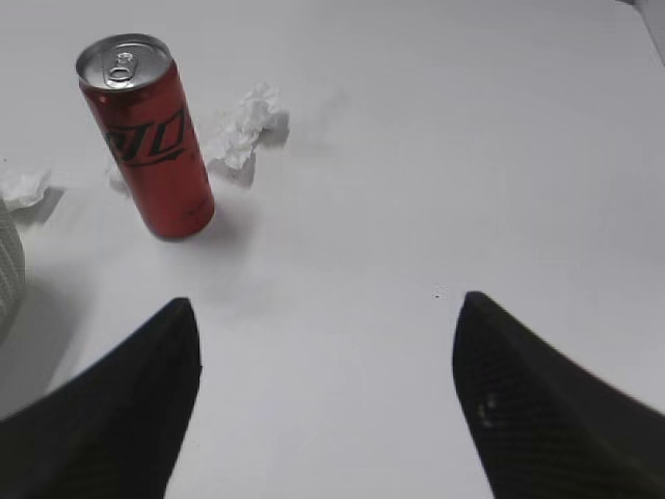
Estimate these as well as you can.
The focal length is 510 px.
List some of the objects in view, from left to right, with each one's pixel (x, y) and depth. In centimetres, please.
- gray woven container: [11, 256], 32.2 cm
- crumpled white tissue: [18, 190], 39.5 cm
- red soda can: [131, 85], 28.0 cm
- crumpled white tissue: [237, 137], 43.1 cm

